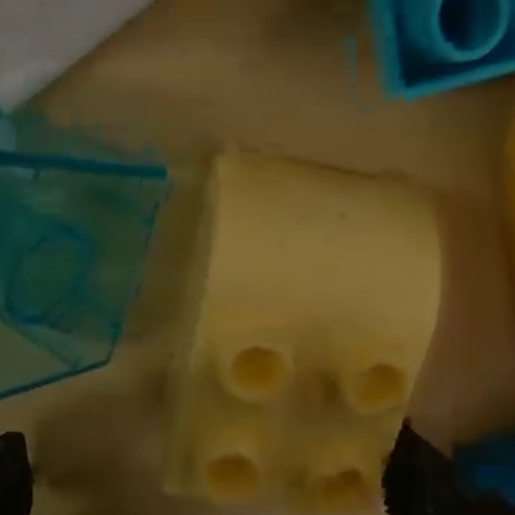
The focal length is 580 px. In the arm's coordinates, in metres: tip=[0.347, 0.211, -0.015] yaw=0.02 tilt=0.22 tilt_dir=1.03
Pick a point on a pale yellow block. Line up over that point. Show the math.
Pale yellow block: at (310, 267)
Where the gripper would land: (199, 431)
Gap right in the image ~ 0.013 m
Gap up in the image ~ 0.037 m
Image right, in the arm's axes = (cos(yaw), sin(yaw)) = (cos(0.02), sin(0.02)) = (1.000, 0.020)
Image up, in the arm's axes = (-sin(yaw), cos(yaw)) = (-0.020, 1.000)
Move = gap right * image right + gap up * image up = 0.013 * (1.000, 0.020) + 0.037 * (-0.020, 1.000) = (0.012, 0.037) m
New position = tip + move = (0.347, 0.211) + (0.012, 0.037) = (0.359, 0.248) m
Length of the move = sqrt(0.012**2 + 0.037**2) = 0.039 m
Lined up before moving (within 0.02 m)? 0.039 >= 0.02, so no
